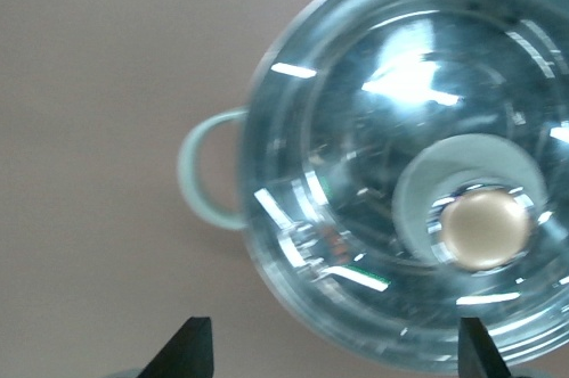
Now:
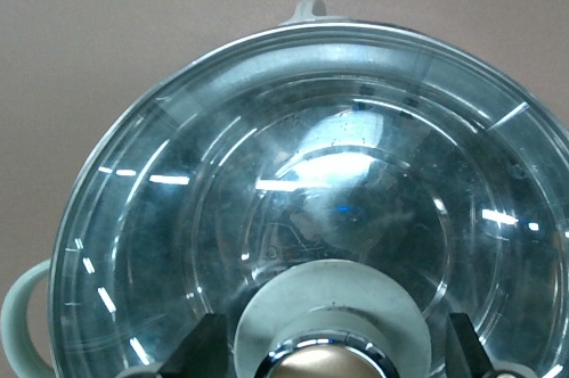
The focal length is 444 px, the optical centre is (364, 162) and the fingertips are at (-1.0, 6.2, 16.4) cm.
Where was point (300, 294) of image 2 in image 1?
[456, 158]
